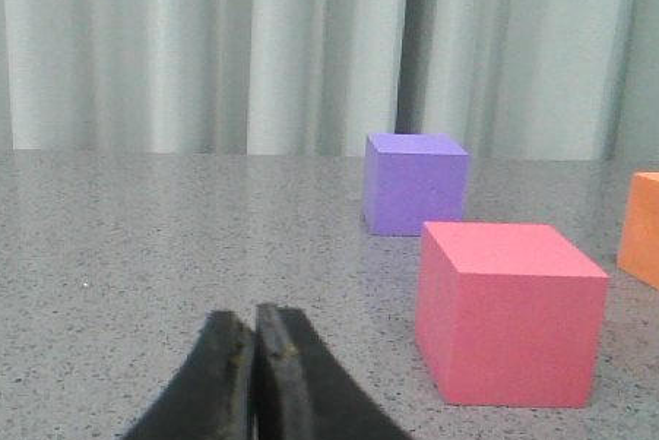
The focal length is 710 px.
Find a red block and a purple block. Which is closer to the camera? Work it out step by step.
Red block: pixel (509, 296), depth ≈ 28.5 cm
Purple block: pixel (415, 171), depth ≈ 48.0 cm
Compare the depths: 28.5 < 48.0
Closer to the camera: red block
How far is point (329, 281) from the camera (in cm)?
41.6
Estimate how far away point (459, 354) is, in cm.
29.3
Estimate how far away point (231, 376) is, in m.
0.09
